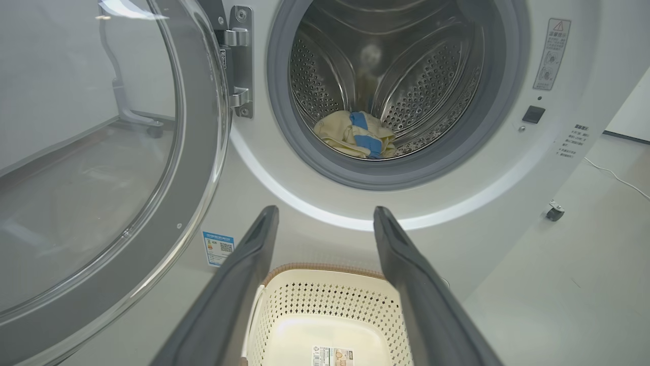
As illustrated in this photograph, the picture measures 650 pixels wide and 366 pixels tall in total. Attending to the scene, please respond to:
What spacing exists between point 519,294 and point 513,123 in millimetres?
576

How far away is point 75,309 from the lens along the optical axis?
0.542ft

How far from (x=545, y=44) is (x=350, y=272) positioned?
0.448 m

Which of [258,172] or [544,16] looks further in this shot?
[258,172]

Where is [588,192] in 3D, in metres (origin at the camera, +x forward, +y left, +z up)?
(1.267, -1.421, -0.083)

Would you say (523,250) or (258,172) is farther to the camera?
(523,250)

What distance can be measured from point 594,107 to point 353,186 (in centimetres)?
33.6

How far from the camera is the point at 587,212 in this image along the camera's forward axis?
109.5cm

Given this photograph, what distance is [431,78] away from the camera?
651 mm

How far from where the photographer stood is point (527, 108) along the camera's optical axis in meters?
0.322

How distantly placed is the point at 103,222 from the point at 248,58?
0.244 meters

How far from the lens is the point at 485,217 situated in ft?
1.333

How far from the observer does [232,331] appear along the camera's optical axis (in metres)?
0.063

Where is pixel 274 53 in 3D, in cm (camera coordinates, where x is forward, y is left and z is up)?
(31.8, 6.3, 15.9)

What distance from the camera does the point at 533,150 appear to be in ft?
1.133

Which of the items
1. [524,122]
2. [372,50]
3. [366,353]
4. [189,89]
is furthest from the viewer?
[372,50]

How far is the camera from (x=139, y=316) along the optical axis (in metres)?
0.490

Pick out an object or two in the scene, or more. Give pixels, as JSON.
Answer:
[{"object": "door", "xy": [102, 153]}]
